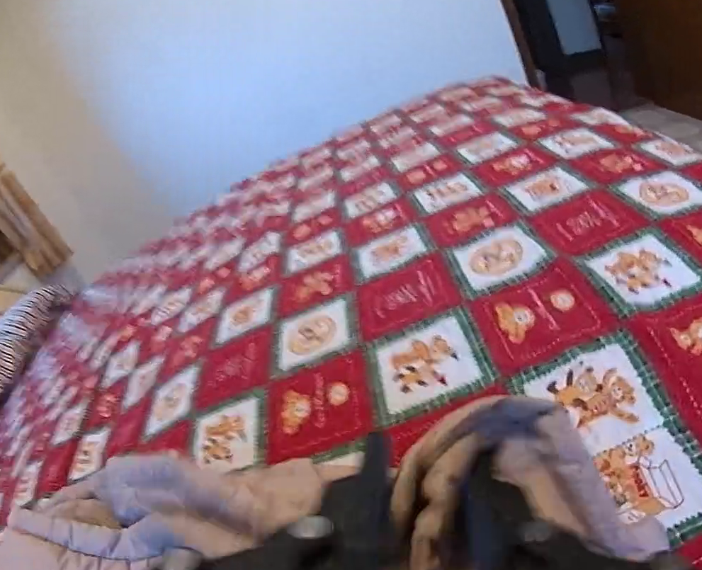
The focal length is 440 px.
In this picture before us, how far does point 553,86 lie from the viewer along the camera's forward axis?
301.4 centimetres

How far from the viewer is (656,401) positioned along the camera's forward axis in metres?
0.19

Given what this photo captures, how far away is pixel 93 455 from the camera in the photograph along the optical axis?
46.0 centimetres

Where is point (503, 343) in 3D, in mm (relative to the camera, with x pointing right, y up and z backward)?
(106, -40, -289)

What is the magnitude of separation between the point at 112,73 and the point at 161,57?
24.8cm

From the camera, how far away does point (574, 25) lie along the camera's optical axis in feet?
9.67

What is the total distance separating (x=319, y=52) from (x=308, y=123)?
33.7cm

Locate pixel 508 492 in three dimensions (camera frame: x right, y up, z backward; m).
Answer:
(0.034, -0.046, -0.084)

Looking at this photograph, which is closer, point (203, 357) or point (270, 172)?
point (203, 357)

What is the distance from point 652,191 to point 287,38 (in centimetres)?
177.9

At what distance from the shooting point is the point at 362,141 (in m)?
0.97

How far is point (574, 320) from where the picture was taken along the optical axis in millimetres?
270

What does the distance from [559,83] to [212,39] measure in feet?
9.01

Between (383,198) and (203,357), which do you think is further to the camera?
(383,198)

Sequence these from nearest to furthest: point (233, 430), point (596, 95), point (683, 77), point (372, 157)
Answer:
point (233, 430) < point (372, 157) < point (683, 77) < point (596, 95)

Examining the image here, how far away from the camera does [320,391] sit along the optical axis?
34.2 centimetres

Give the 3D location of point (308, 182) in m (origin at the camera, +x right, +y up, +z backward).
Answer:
(-0.091, 0.213, -0.883)

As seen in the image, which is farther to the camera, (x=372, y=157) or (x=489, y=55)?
(x=489, y=55)

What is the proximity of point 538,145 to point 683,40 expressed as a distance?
1835 mm

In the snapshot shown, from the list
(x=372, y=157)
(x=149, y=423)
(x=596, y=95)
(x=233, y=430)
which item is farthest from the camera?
(x=596, y=95)

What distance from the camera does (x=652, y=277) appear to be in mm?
260

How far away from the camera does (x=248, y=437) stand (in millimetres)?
338

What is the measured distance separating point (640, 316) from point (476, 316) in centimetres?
12.5
